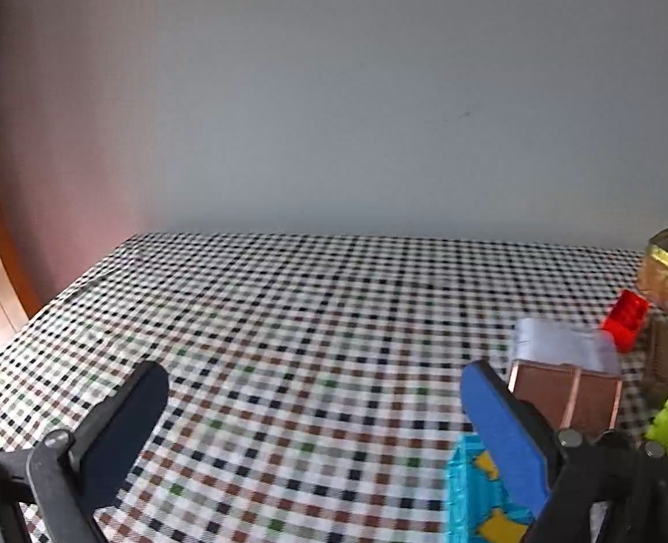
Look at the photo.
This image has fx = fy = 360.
The teal box seen at (467, 502) and the point at (116, 141): distance?
(A) 10.4 inches
(B) 20.5 inches
(C) 40.3 inches
(D) 5.3 inches
B
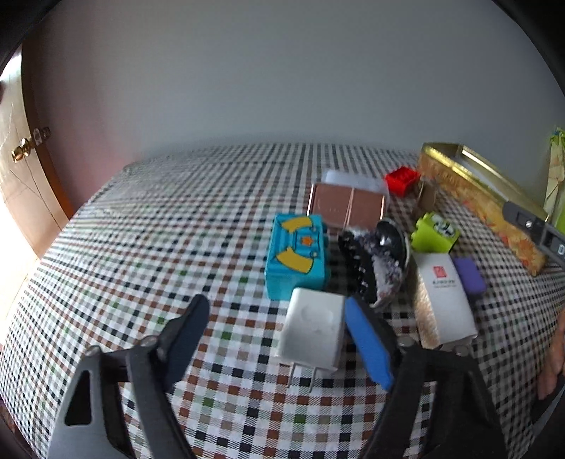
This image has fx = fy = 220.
The purple crystal stone seen at (385, 272) and the black hair clip seen at (356, 261): distance?
(A) 0.9 inches
(B) 2.0 inches
(C) 0.4 inches
(D) 4.3 inches
A
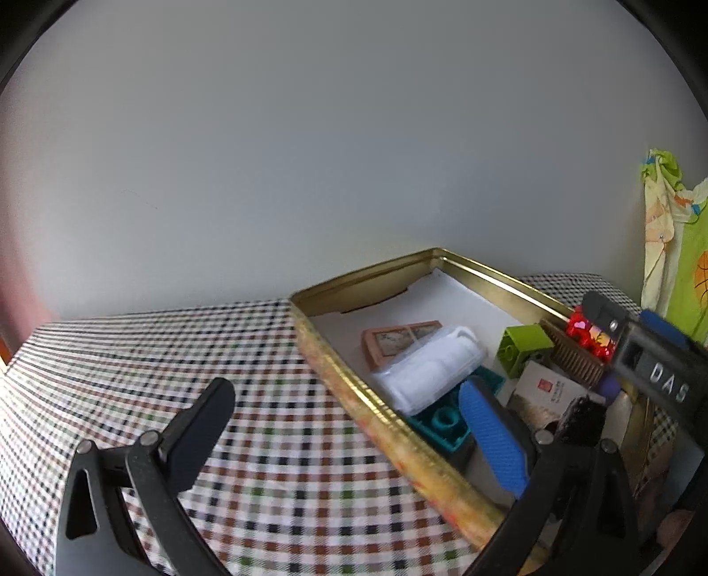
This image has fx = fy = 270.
The pink-framed card seen at (394, 339) and the point at (436, 213): distance?
(A) 6.2 inches
(B) 4.3 inches
(C) 2.0 inches
(D) 2.9 inches
A
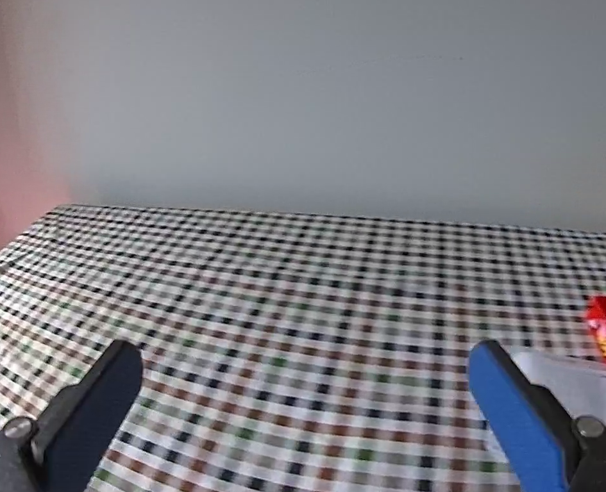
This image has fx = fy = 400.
The checkered tablecloth seen at (289, 294) and the point at (107, 265): distance?
(A) 8.7 inches
(B) 13.6 inches
(C) 33.2 inches
(D) 21.2 inches
A
